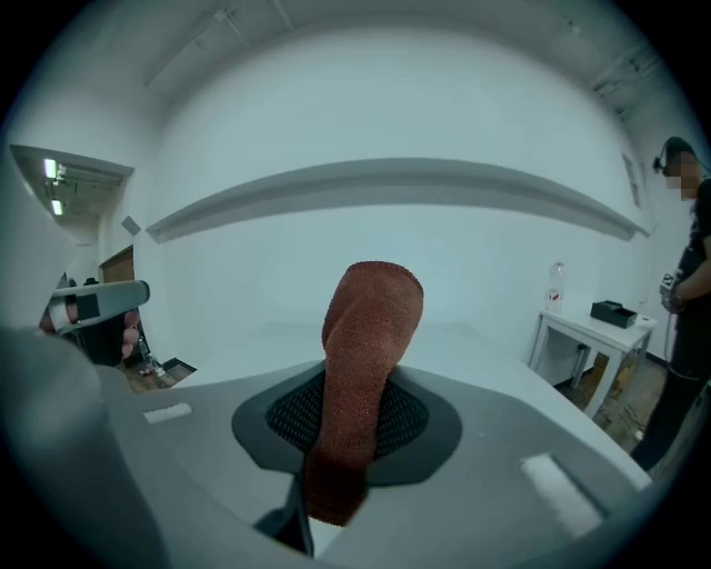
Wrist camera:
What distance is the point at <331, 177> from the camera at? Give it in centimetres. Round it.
73 centimetres
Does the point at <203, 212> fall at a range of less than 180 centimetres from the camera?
yep
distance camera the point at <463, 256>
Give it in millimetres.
719 millimetres
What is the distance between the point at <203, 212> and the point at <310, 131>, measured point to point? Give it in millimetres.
932 millimetres
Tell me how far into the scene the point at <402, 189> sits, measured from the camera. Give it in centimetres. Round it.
72 centimetres
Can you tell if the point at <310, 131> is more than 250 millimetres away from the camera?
yep
